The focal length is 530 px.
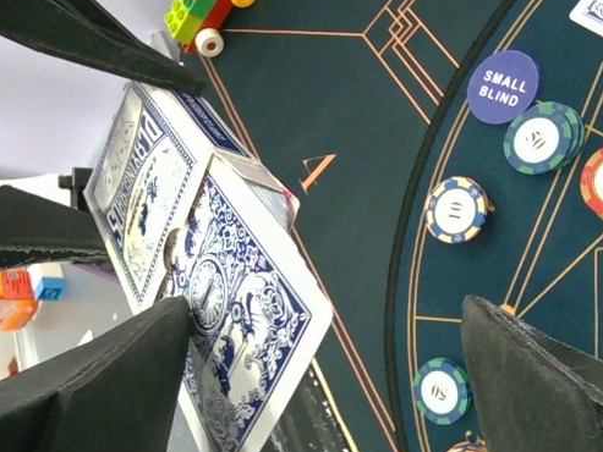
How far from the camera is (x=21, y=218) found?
198mm

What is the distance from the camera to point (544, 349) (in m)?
0.10

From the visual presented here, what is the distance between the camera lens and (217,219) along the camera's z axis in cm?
14.4

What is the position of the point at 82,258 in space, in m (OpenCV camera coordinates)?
(-0.081, 0.012, 0.201)

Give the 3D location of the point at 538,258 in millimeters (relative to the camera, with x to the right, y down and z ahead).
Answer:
(141, 19, 306)

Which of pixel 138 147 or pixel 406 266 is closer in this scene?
pixel 138 147

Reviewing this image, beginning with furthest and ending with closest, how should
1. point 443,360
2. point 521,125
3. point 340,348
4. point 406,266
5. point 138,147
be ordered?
point 340,348 → point 406,266 → point 443,360 → point 521,125 → point 138,147

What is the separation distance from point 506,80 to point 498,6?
5.5 centimetres

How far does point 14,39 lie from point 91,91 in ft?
1.97

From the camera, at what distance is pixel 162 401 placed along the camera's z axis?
116mm

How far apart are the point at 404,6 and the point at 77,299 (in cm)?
58.3

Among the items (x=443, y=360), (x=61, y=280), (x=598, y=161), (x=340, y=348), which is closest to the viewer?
(x=598, y=161)

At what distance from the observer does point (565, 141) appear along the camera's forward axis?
0.964 ft

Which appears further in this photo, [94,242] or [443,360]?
[443,360]

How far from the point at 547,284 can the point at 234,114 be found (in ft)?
1.17

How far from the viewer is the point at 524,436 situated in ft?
0.31

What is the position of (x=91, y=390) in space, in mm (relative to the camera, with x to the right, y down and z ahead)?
(-33, 26, 84)

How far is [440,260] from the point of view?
0.35 meters

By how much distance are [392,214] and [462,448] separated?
0.546 feet

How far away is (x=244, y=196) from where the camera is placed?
0.14m

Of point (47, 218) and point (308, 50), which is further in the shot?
point (308, 50)

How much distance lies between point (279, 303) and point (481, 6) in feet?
1.03

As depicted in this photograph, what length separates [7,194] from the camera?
20.8 centimetres
